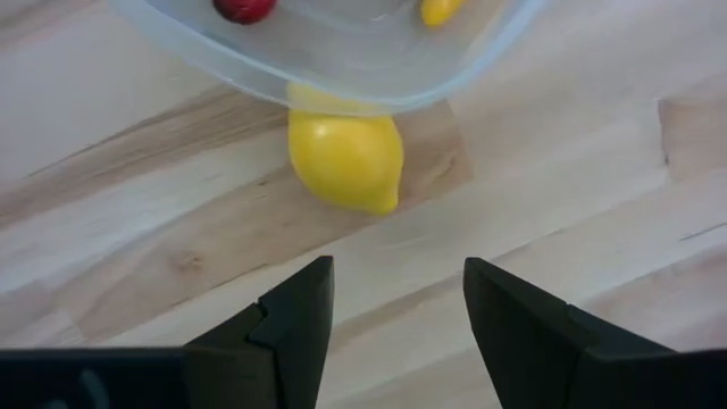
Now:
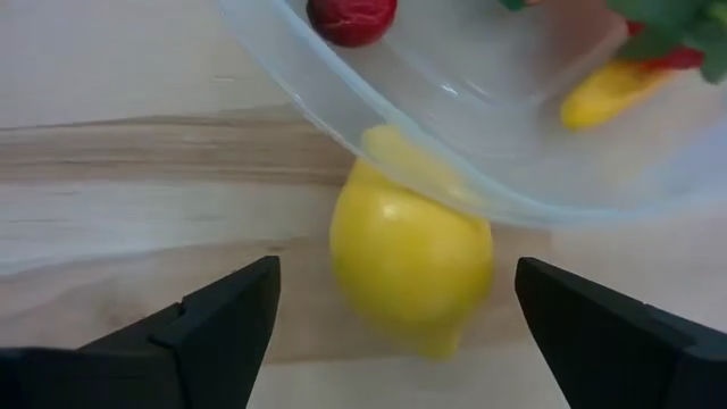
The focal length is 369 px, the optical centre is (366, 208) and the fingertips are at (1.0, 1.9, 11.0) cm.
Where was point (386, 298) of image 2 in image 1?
[339, 186]
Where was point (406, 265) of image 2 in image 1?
[342, 162]
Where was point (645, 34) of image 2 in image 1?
out of view
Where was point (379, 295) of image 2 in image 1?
[335, 186]
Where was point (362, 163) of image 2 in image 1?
[292, 107]
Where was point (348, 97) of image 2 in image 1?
[256, 71]
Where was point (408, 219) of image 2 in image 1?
[335, 133]
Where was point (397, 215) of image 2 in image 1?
[327, 133]
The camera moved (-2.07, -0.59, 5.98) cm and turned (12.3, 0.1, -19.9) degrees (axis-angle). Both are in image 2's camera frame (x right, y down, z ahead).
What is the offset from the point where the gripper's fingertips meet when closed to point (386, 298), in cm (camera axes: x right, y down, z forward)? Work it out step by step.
Same point in image 1: (339, 186)
Lens distortion: small
Corrected for the turn = (339, 186) rotated by (-12.3, -0.1, 19.9) degrees = (334, 256)
Parallax in x = 334 - 386 = -52 px
Pixels from centre = 334 - 366 = -32 px
Depth = (focal length * move right - pixels from centre * move ahead) / parallax = (369 * (-2.07) - (-32) * 5.98) / (-52) = (-763.83 - (-191.36)) / (-52) = -572.47 / (-52) = 11.0 cm
Right of the camera = (x - centre x) * depth / focal length = (386 - 366) * 11.0 / 369 = 0.6 cm
Down from the camera = (y - centre y) * depth / focal length = (298 - 208) * 11.0 / 369 = 2.7 cm
From the fingertips = (right, down, depth) - fingertips = (0.6, 2.7, 11.0) - (1.0, 1.9, 11.0) = (-0.4, 0.8, 0.0) cm
Would the fingertips close on that exact spot? yes
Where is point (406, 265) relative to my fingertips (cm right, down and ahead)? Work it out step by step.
Same point in image 1: (342, 162)
Lens distortion: small
Corrected for the turn = (342, 162) rotated by (-12.3, -0.1, 19.9) degrees = (345, 234)
Parallax in x = 345 - 406 = -61 px
Pixels from centre = 345 - 366 = -21 px
Depth = (focal length * move right - pixels from centre * move ahead) / parallax = (369 * (-2.07) - (-21) * 5.98) / (-61) = (-763.83 - (-125.58)) / (-61) = -638.25 / (-61) = 10.5 cm
Right of the camera = (x - centre x) * depth / focal length = (406 - 366) * 10.5 / 369 = 1.1 cm
Down from the camera = (y - centre y) * depth / focal length = (265 - 208) * 10.5 / 369 = 1.6 cm
From the fingertips = (right, down, depth) - fingertips = (1.1, 1.6, 10.5) - (1.0, 1.9, 11.0) = (0.1, -0.3, -0.5) cm
Would the fingertips close on that exact spot? yes
